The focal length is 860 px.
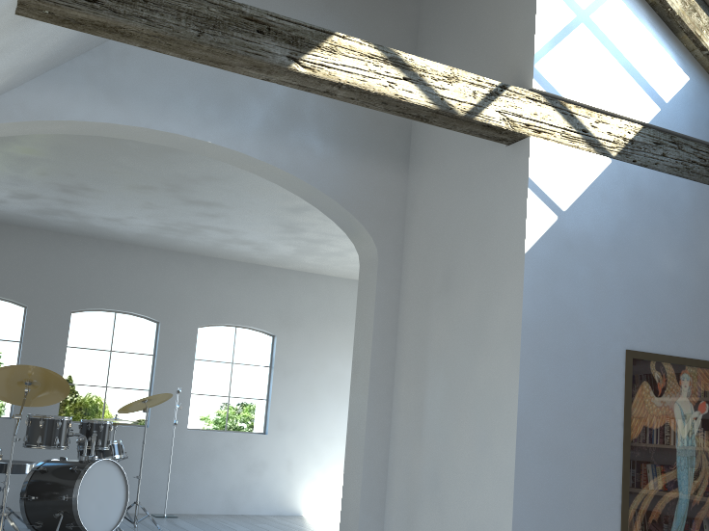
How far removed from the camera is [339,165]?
17.1ft

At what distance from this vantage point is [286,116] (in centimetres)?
510

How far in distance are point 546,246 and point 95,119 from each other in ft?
8.01

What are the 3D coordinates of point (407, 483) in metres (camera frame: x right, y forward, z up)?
(0.30, 4.83, -1.24)

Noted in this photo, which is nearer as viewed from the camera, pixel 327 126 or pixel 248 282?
pixel 327 126

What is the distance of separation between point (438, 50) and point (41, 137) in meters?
2.87

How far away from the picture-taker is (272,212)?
777cm

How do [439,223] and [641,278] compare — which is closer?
[641,278]

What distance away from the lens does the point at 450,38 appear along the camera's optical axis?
204 inches

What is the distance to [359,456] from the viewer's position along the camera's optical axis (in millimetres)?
5062

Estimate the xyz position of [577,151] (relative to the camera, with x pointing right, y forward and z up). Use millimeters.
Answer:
(1149, 4373, 587)

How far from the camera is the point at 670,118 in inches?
185

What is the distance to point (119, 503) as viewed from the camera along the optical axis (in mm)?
7270

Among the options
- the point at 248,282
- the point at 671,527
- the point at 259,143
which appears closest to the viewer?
the point at 671,527

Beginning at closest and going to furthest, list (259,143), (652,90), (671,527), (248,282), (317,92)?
(317,92)
(671,527)
(652,90)
(259,143)
(248,282)

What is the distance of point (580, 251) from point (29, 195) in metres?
5.44

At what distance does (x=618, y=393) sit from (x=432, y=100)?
5.75 feet

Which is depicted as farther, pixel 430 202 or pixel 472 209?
pixel 430 202

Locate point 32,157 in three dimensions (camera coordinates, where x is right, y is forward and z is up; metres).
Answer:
(-2.44, 6.70, 0.82)

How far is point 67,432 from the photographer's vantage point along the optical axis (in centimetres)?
708

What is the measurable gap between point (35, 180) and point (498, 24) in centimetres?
441

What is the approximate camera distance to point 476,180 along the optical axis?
4657 millimetres

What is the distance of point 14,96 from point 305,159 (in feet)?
5.17
